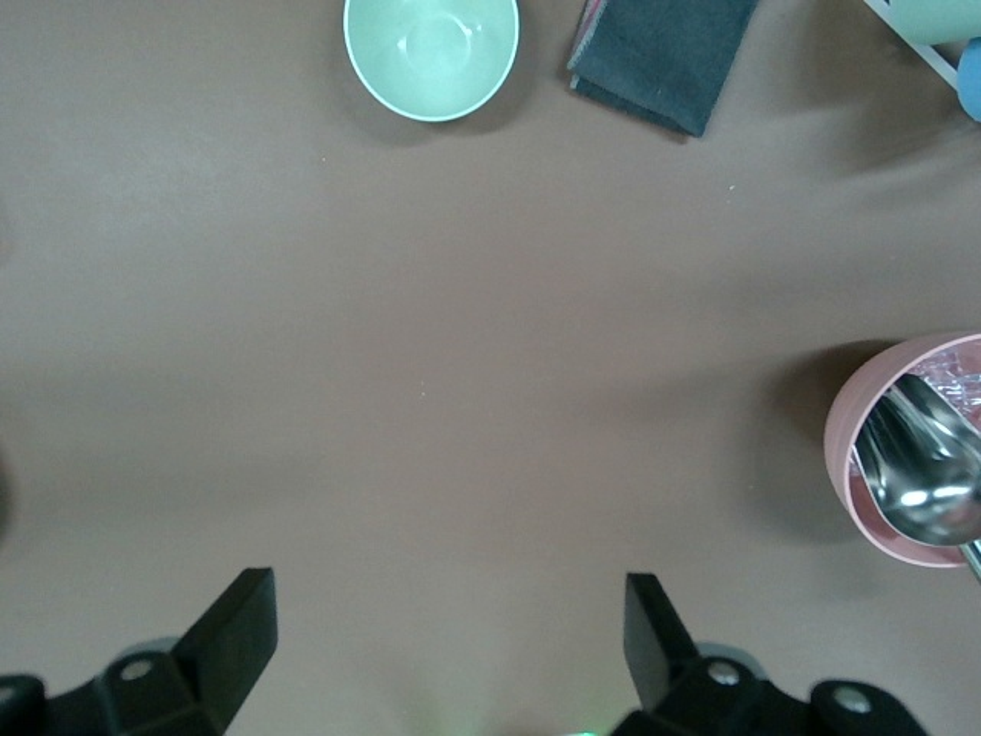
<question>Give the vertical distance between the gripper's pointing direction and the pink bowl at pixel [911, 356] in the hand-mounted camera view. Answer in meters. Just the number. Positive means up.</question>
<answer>0.037</answer>
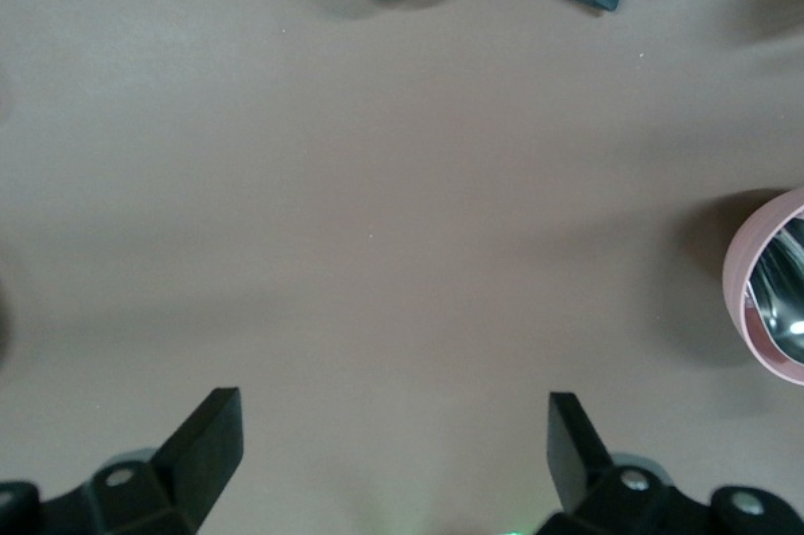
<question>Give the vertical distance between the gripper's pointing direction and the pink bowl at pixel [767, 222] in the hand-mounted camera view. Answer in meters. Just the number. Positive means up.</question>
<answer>0.018</answer>
